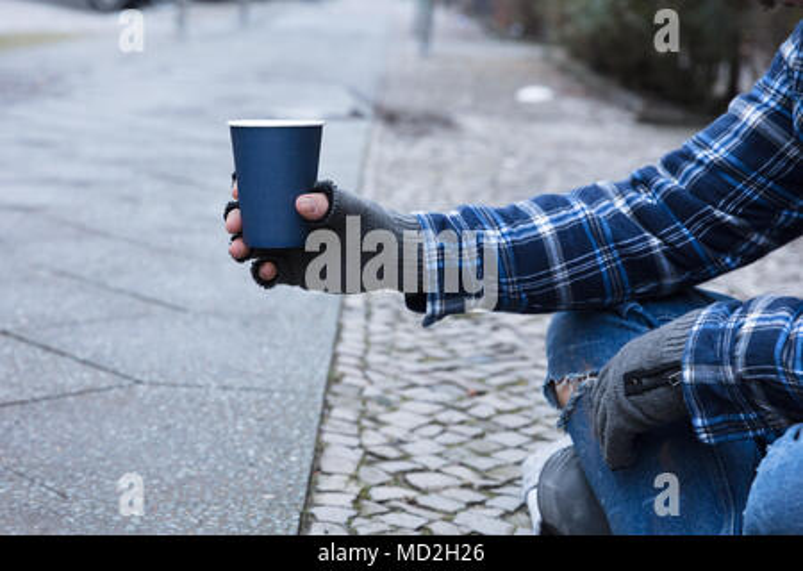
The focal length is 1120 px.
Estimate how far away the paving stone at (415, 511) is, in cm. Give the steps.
Edges: (391, 505), (442, 516)
Actual size: about 11.0 cm
Size in the image = sqrt((442 - 391)^2 + (516 - 505)^2) = 52 px
Distance from the camera = focal length * actual size / size in the image = 1120 * 11.0 / 52 = 236.9 cm
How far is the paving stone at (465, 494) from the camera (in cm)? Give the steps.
Edges: (442, 490), (483, 500)
Actual size: about 9.3 cm
Size in the image = sqrt((483 - 442)^2 + (500 - 490)^2) = 42 px
Distance from the camera = focal length * actual size / size in the image = 1120 * 9.3 / 42 = 248.0 cm
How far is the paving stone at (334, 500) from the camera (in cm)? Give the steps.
Edges: (313, 498), (353, 500)
Actual size: about 8.4 cm
Size in the image = sqrt((353 - 313)^2 + (500 - 498)^2) = 40 px
Distance from the camera = focal length * actual size / size in the image = 1120 * 8.4 / 40 = 235.2 cm
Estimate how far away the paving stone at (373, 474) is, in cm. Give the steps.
Edges: (359, 478), (391, 476)
Actual size: about 7.4 cm
Size in the image = sqrt((391 - 359)^2 + (478 - 476)^2) = 32 px
Distance from the camera = focal length * actual size / size in the image = 1120 * 7.4 / 32 = 259.0 cm
